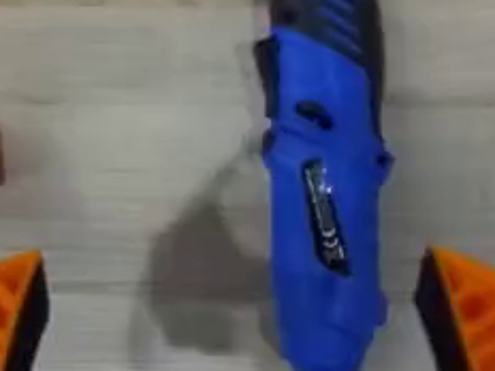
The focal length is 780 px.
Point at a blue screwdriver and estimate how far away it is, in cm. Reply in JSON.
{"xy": [323, 139], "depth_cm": 32.2}
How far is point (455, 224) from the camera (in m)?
0.361
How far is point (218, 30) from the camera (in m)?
0.364
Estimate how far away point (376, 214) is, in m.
0.331
